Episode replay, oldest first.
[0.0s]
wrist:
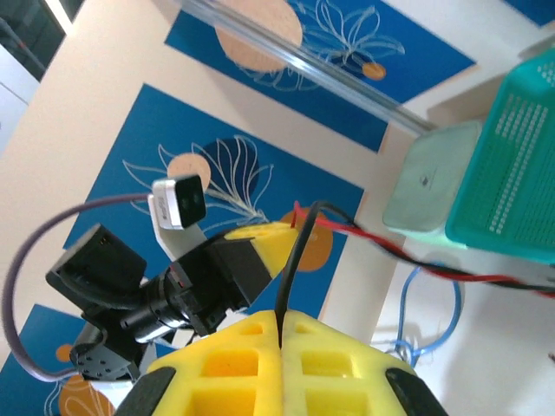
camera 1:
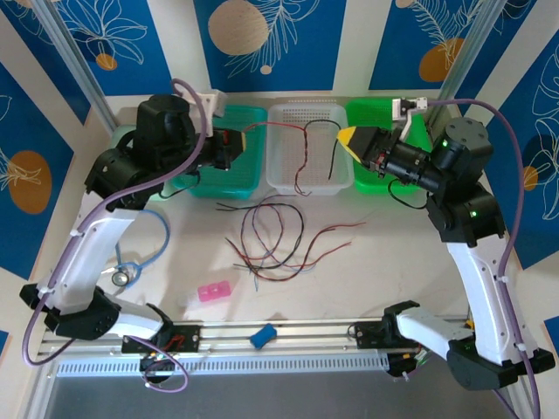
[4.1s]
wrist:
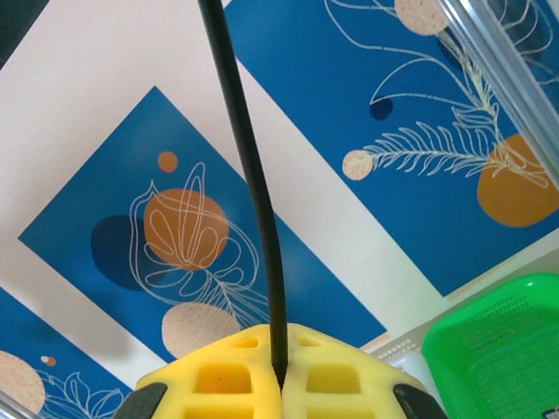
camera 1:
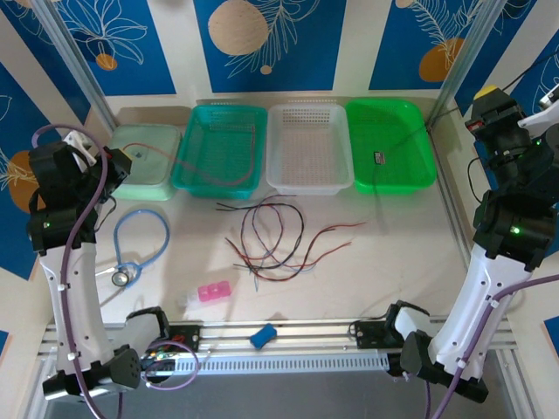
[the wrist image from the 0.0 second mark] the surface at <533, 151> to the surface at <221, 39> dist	71.9 cm
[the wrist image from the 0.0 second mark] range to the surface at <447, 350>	62.7 cm
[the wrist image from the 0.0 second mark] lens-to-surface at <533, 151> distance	61.8 cm
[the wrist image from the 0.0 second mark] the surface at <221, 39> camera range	84.1 cm
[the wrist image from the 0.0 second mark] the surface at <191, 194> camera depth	28.8 cm
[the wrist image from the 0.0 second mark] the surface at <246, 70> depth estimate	85.5 cm
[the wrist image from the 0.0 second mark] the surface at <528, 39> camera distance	59.5 cm
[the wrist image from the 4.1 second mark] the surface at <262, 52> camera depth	54.1 cm
